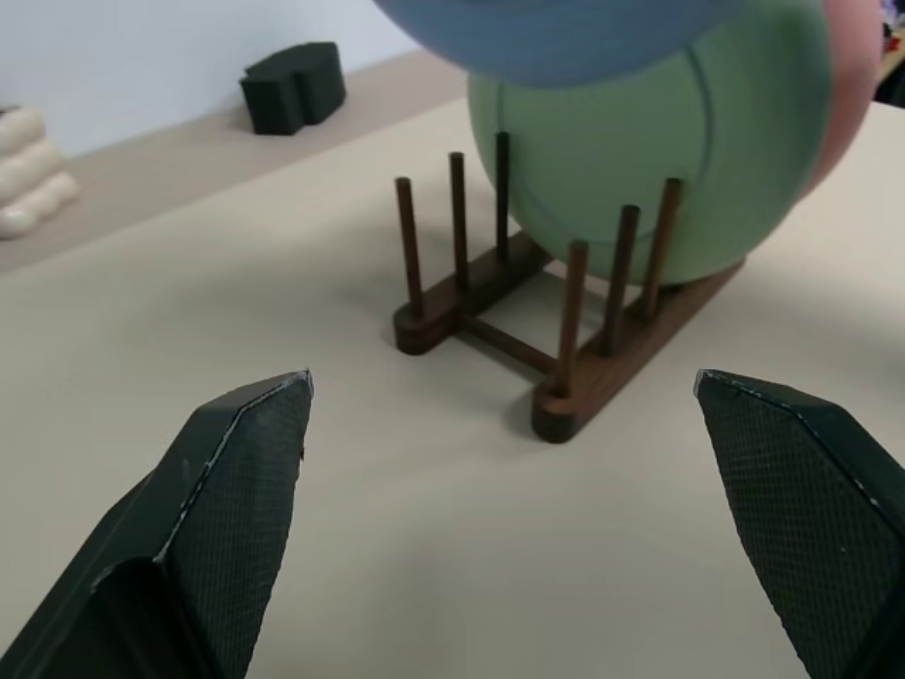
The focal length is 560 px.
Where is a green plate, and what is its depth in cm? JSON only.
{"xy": [727, 116], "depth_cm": 22.5}
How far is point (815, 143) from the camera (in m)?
0.225
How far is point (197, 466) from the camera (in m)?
0.065
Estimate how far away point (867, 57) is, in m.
0.249
